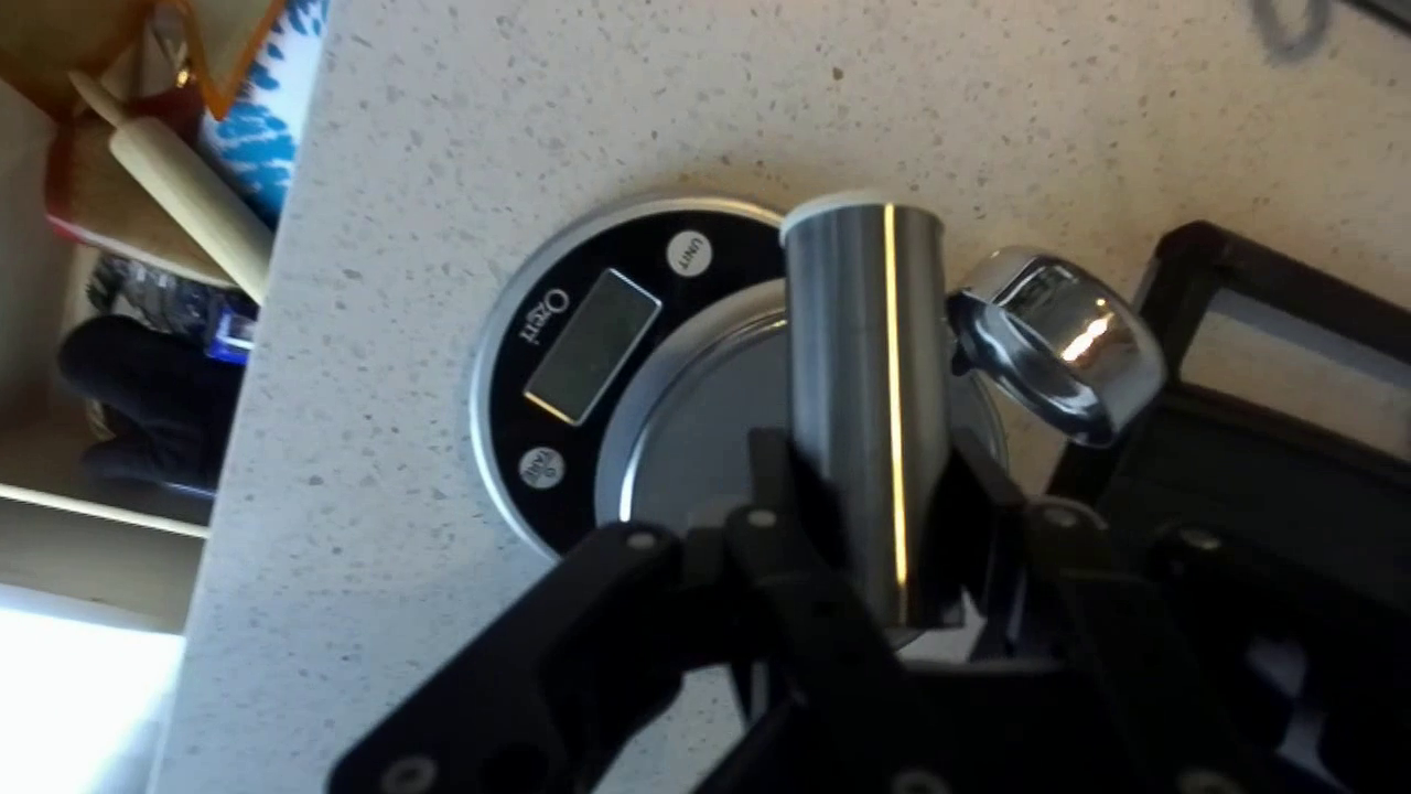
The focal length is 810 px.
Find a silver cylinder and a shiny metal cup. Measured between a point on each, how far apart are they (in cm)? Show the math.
Silver cylinder: pixel (864, 285), depth ≈ 15.8 cm
Shiny metal cup: pixel (1055, 338), depth ≈ 21.7 cm
Difference in the image plane ≈ 6.3 cm
Depth difference = 21.7 − 15.8 = 5.9 cm
Straight-line distance = √(difference in the image plane² + depth difference²) = √(6.3² + 5.9²) = 8.6 cm
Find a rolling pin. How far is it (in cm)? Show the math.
Location: (169, 169)
Edges: (155, 198), (198, 156)
Size in pixels = √((198 − 155)² + (198 − 156)²) = 60 px
Actual size ≈ 5.9 cm
Distance = focal length × actual size ÷ size in pixels = 810 × 5.9 ÷ 60 = 79.7 cm
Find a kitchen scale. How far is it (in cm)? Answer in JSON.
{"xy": [629, 376], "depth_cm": 28.2}
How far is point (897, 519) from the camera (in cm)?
15.0
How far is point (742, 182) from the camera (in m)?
0.292
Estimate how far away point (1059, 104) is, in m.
0.307
